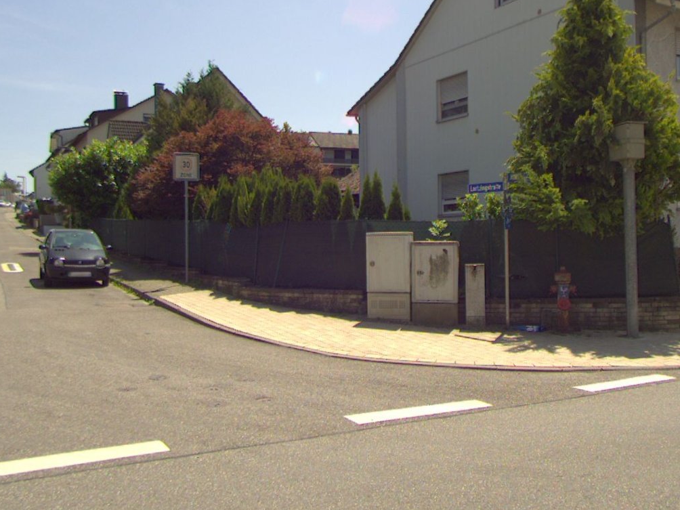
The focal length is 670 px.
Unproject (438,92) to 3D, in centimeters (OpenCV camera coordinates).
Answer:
(321, -509, 2167)

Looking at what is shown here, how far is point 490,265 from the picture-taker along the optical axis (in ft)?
37.4

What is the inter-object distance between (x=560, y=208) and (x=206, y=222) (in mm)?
8892

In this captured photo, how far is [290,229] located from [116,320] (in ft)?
12.5

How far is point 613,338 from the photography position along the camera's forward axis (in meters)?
9.93

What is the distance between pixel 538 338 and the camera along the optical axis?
388 inches

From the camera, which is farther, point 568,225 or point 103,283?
point 103,283

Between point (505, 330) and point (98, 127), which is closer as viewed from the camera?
point (505, 330)

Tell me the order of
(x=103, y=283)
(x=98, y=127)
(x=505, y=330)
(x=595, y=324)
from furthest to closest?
(x=98, y=127) → (x=103, y=283) → (x=595, y=324) → (x=505, y=330)

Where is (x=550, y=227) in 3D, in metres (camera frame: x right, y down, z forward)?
(3.57, -0.45, 11.39)

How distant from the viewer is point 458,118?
2076 cm

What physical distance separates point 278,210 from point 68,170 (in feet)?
66.6

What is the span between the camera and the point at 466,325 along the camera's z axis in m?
10.7

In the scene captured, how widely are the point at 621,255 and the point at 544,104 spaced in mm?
3118

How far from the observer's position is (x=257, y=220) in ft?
45.5

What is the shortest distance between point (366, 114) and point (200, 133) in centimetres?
785

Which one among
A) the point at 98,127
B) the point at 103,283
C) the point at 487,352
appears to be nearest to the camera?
the point at 487,352

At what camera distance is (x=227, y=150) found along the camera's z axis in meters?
21.3

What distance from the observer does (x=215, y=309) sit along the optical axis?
12.1 metres

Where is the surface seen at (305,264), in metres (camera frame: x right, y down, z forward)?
(-0.66, 0.17, 12.91)

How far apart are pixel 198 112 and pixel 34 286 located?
31.6 feet

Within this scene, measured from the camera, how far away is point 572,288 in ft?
36.9
